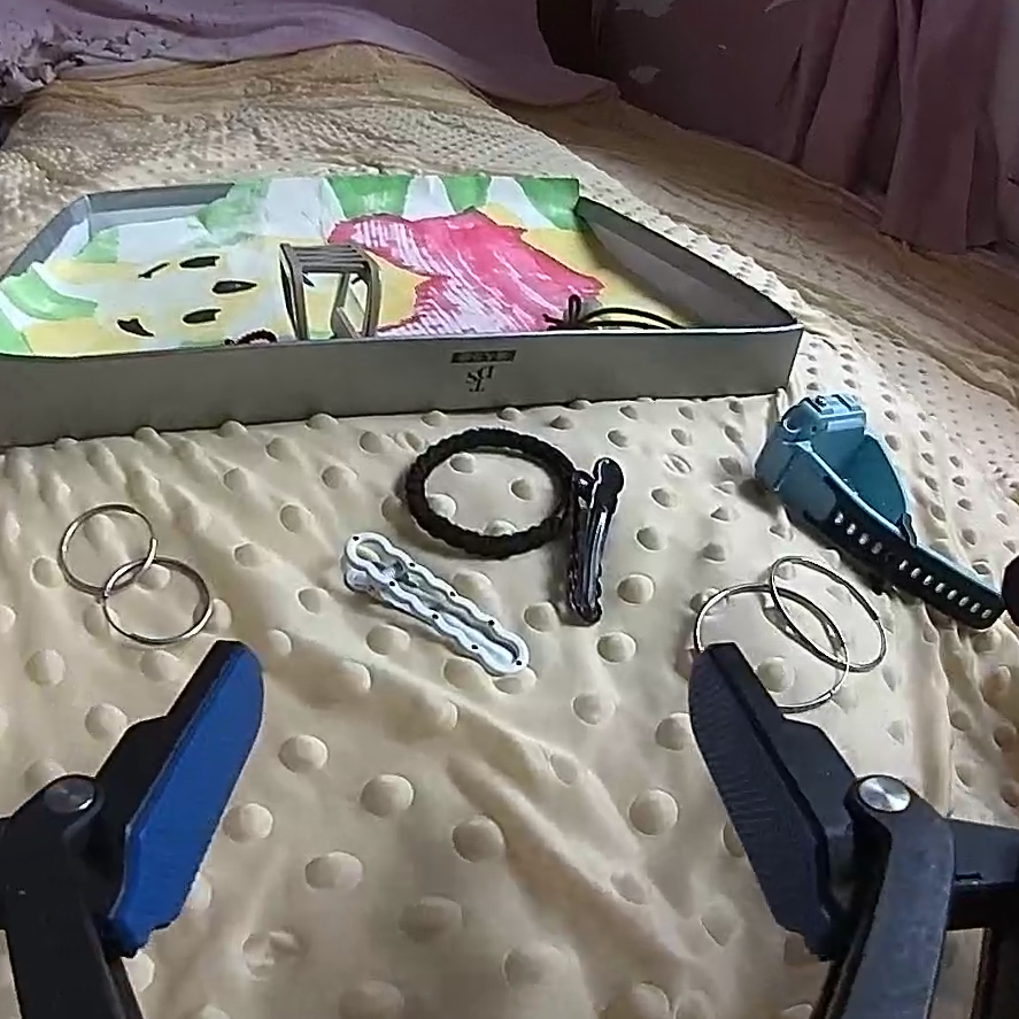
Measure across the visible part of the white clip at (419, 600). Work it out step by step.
Actual size ≈ 5.6 cm
Edges: (344, 547), (518, 672)
Size in the image = √((518 − 344)² + (672 − 547)²) = 214 px
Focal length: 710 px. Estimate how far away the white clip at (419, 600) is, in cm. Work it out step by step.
Depth = focal length × actual size / size in the image = 710 × 5.6 / 214 = 18.6 cm
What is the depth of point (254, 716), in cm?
10.6
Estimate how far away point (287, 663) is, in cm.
16.0
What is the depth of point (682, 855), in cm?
12.6
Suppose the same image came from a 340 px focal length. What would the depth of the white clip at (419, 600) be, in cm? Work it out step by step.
Depth = focal length × actual size / size in the image = 340 × 5.6 / 214 = 8.9 cm
